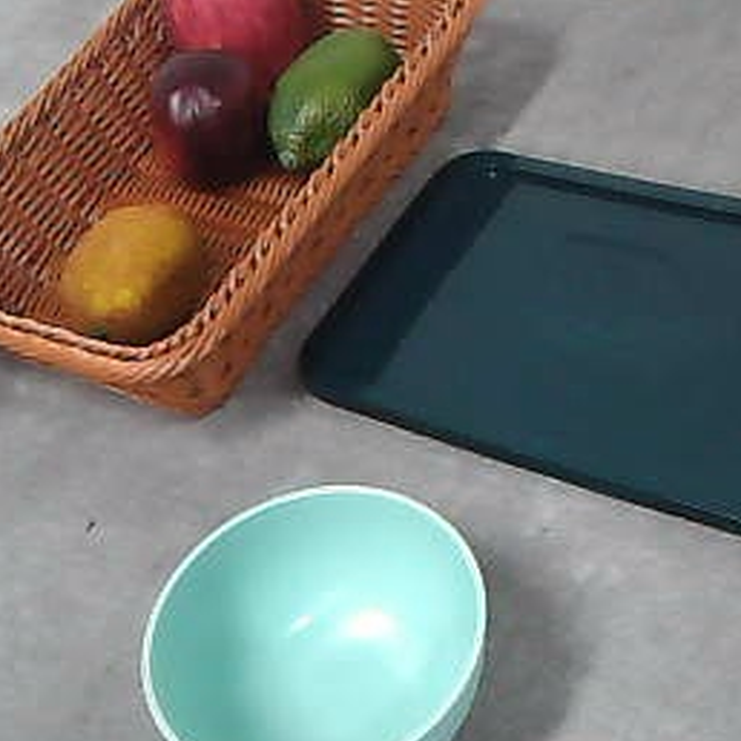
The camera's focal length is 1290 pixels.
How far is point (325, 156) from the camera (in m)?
0.62
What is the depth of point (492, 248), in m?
0.60
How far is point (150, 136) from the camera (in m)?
0.69
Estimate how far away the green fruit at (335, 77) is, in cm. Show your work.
Real size ≈ 7.7 cm
Edge pixels: (273, 155), (374, 29)
Apparent size = √((374 - 273)² + (155 - 29)²) = 161 px
Depth = focal length · real size / apparent size = 1290 · 7.7 / 161 = 61.7 cm
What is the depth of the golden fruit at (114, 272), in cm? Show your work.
Real size ≈ 6.8 cm
Edge pixels: (61, 272), (208, 272)
Apparent size = 208 - 61 = 147 px
Depth = focal length · real size / apparent size = 1290 · 6.8 / 147 = 59.7 cm
